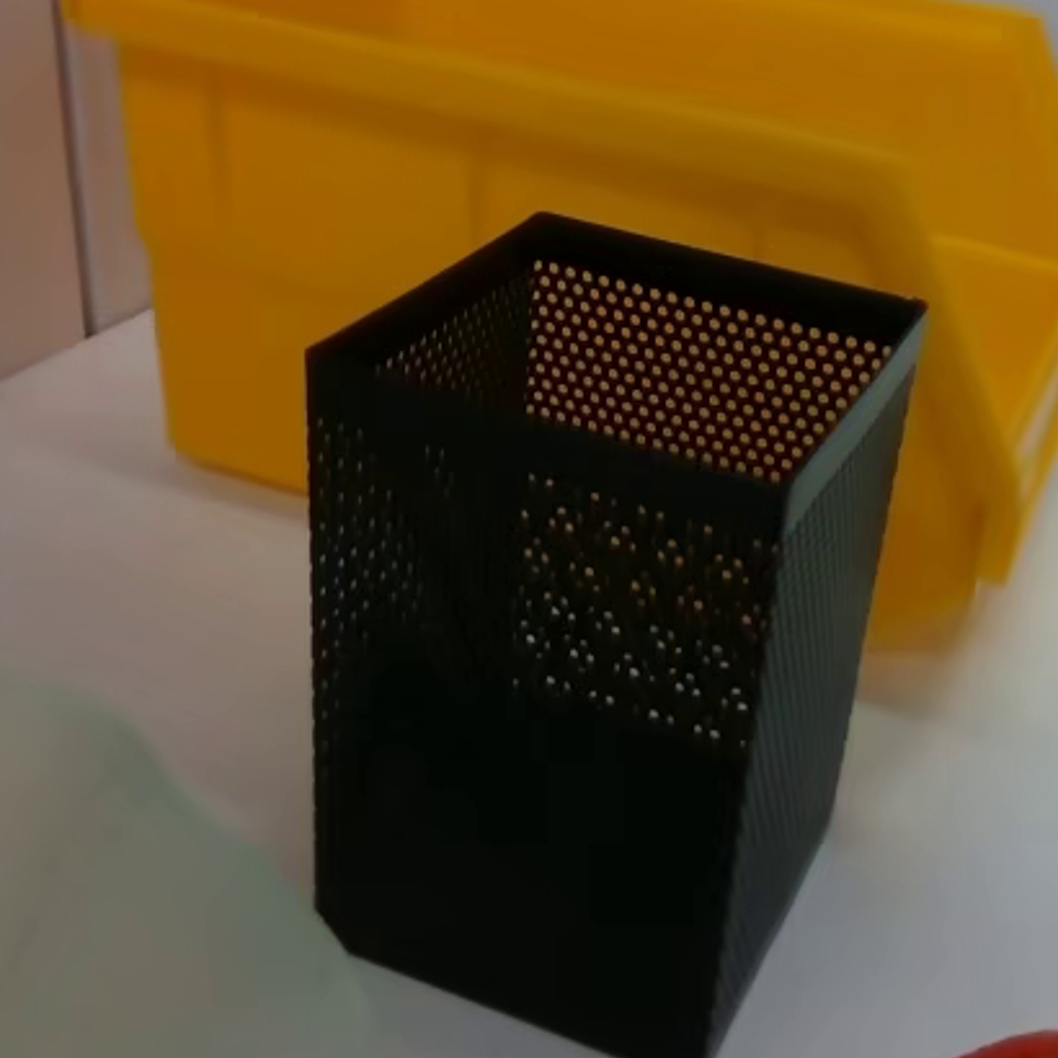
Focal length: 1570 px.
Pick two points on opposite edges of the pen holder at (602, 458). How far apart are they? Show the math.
True size ≈ 12.9 cm
Edges: (490, 1003), (635, 235)
Size in the image = √((635 − 490)² + (1003 − 235)²) = 782 px
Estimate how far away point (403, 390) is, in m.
0.21
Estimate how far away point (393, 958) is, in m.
0.26
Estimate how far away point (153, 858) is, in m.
0.21
